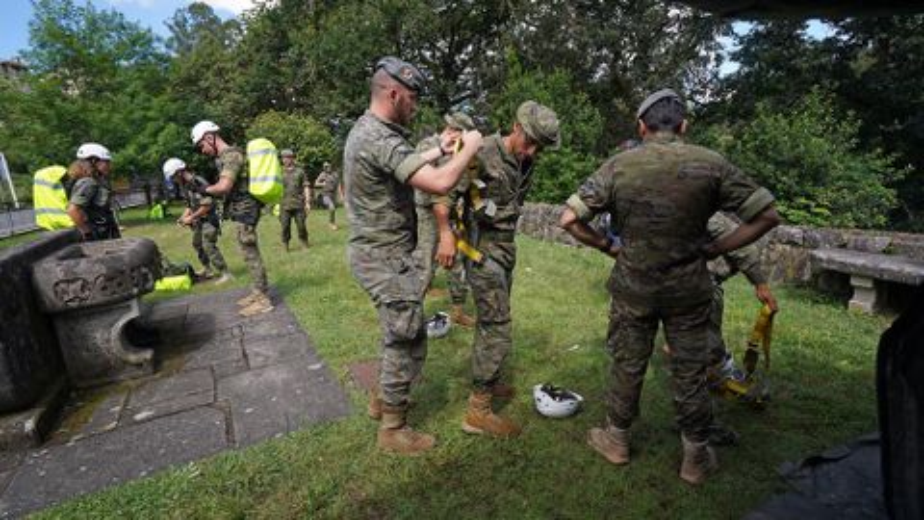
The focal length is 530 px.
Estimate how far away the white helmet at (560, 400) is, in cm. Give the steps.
Edge pixels: (531, 390), (580, 407)
True size ≈ 35.0 cm
Size in pixels = √((580 - 531)² + (407 - 390)²) = 52 px
Distance from the camera = focal length · true size / size in pixels = 530 · 35.0 / 52 = 356.7 cm
